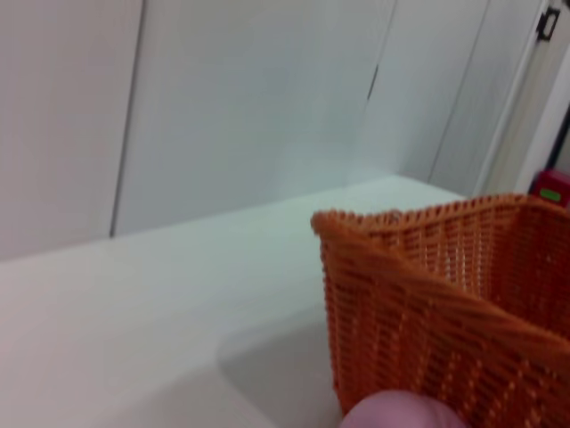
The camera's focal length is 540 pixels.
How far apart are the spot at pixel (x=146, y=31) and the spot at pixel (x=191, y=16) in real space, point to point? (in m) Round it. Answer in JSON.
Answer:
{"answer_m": 0.05}
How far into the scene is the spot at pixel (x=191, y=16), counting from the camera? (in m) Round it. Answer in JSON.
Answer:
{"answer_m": 0.53}
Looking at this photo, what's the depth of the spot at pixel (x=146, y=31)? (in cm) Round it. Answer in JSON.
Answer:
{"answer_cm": 50}
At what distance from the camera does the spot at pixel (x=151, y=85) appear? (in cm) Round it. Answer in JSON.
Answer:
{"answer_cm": 53}
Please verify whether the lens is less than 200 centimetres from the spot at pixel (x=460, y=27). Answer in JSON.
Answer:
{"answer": true}
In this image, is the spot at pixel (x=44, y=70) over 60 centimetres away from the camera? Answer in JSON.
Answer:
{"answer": false}
